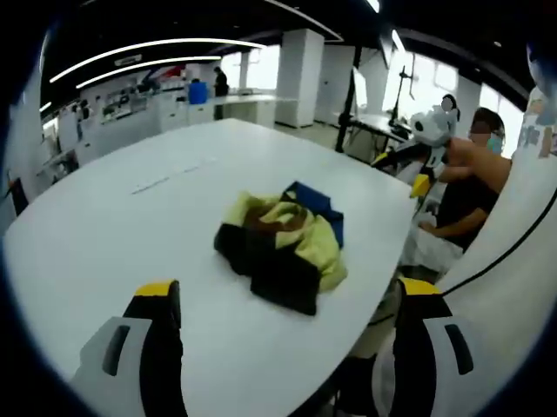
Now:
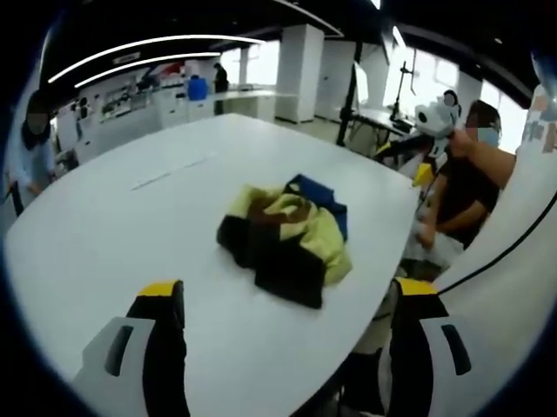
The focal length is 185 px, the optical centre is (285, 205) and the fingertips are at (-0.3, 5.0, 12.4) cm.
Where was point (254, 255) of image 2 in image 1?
[250, 262]
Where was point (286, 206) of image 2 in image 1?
[283, 214]
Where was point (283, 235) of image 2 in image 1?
[278, 244]
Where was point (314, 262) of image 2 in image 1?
[309, 270]
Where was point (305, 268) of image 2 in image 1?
[299, 276]
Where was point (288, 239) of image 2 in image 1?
[283, 247]
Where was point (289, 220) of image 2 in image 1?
[285, 228]
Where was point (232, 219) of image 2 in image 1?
[229, 227]
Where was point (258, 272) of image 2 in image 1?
[254, 279]
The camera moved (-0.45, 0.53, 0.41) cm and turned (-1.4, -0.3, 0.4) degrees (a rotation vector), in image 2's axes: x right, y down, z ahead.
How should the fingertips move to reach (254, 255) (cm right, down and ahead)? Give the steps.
Same point in image 1: (250, 262)
Lens distortion: small
Without the rotation = (250, 262) rotated by (1.4, 0.3, -0.4) degrees = (252, 257)
Disparity in x = 252 - 254 = -2 px, too small to triangulate
Estimated depth ≈ 24.0 cm
Right of the camera ≈ -4.2 cm
Down from the camera ≈ 6.8 cm
From the fingertips = (right, down, depth) - fingertips = (-4.2, 6.8, 24.0) - (-0.3, 5.0, 12.4) = (-3.9, 1.8, 11.6) cm
Is that point where the fingertips would close? no
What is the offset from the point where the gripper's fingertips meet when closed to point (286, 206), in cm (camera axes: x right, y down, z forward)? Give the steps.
Same point in image 1: (283, 214)
Lens distortion: small
Without the rotation = (283, 214) rotated by (1.4, 0.3, -0.4) degrees = (284, 209)
Disparity in y = 209 - 206 = 3 px, too small to triangulate
Estimated depth ≈ 30.3 cm
Right of the camera = (x - centre x) * depth / focal length = (286 - 285) * 30.3 / 185 = 0.2 cm
Down from the camera = (y - centre y) * depth / focal length = (206 - 205) * 30.3 / 185 = 0.2 cm
From the fingertips = (right, down, depth) - fingertips = (0.2, 0.2, 30.3) - (-0.3, 5.0, 12.4) = (0.5, -4.8, 17.9) cm
Is that point where the fingertips would close? no
